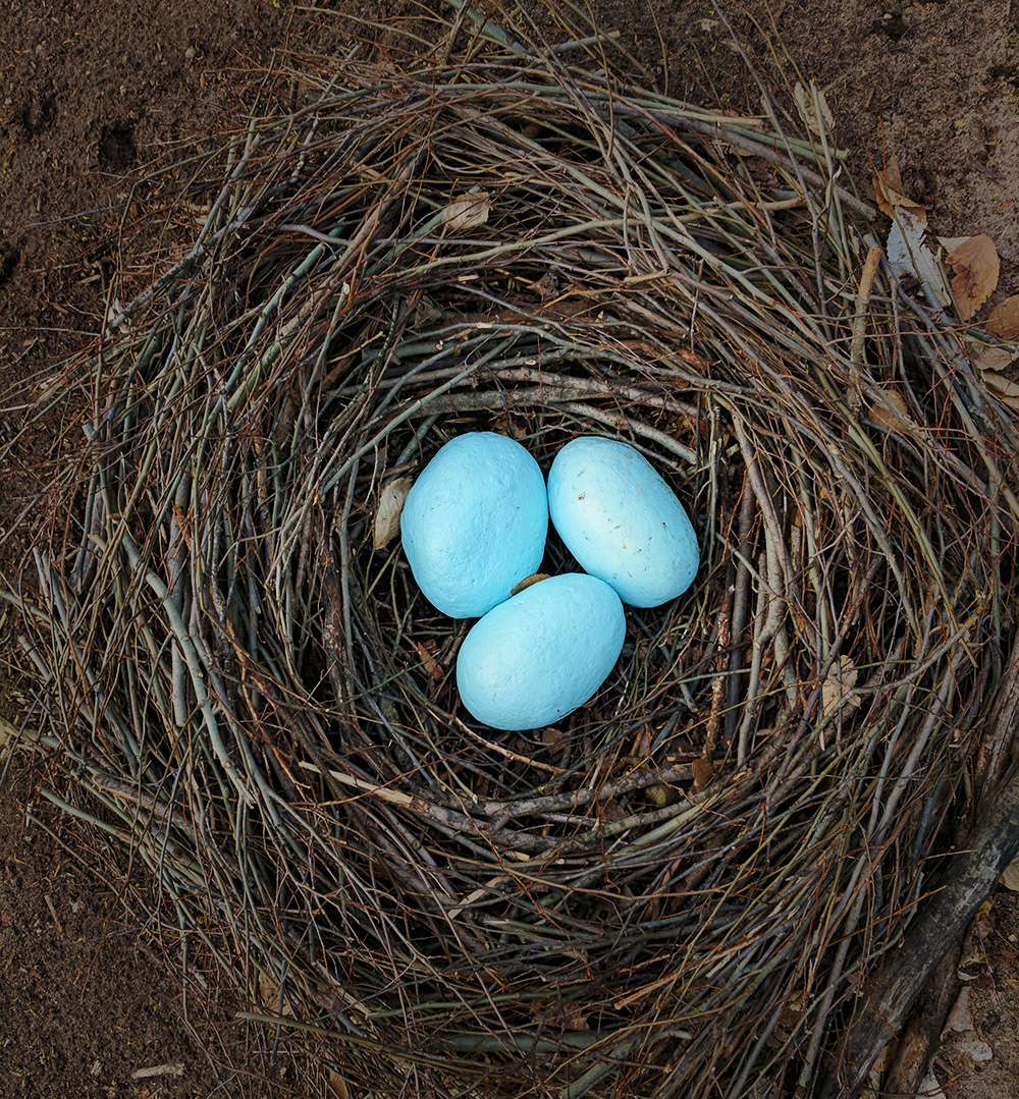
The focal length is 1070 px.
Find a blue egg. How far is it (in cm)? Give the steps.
Pixel: (475, 524)
Endpoints: (450, 615), (497, 435)
Apparent size = sqrt((497 - 450)^2 + (615 - 435)^2) = 186 px
True size: about 13.0 cm
Distance = focal length * true size / apparent size = 1070 * 13.0 / 186 = 74.8 cm
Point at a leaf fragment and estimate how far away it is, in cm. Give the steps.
Pixel: (974, 274)
Endpoints: (966, 320), (980, 233)
Apparent size = sqrt((980 - 966)^2 + (320 - 233)^2) = 88 px
True size: about 6.5 cm
Distance = focal length * true size / apparent size = 1070 * 6.5 / 88 = 79.0 cm
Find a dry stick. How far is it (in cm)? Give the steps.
Pixel: (862, 322)
Endpoints: (851, 410), (873, 248)
Apparent size = sqrt((873 - 851)^2 + (410 - 248)^2) = 163 px
True size: about 11.1 cm
Distance = focal length * true size / apparent size = 1070 * 11.1 / 163 = 72.9 cm
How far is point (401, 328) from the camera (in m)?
0.765
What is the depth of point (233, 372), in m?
0.740
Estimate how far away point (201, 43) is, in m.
0.834
